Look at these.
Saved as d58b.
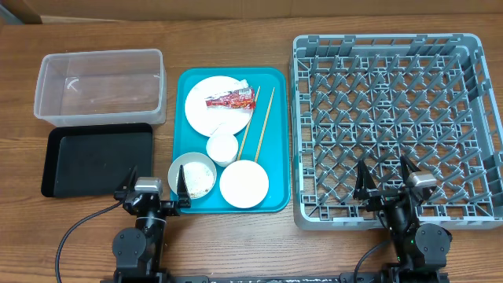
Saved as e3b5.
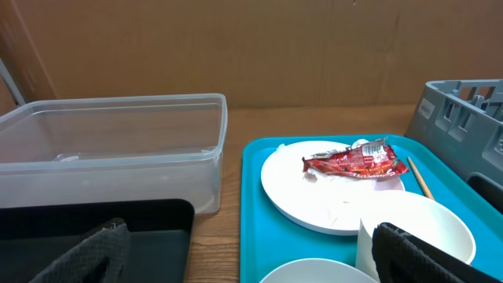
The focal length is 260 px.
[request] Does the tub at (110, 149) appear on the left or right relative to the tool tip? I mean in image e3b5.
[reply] Left
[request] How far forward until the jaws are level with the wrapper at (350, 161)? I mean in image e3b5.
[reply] ~0.229 m
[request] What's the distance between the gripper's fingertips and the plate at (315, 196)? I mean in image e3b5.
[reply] ~0.265 m
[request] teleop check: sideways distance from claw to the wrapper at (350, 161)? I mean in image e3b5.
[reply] Right by 0.134 m
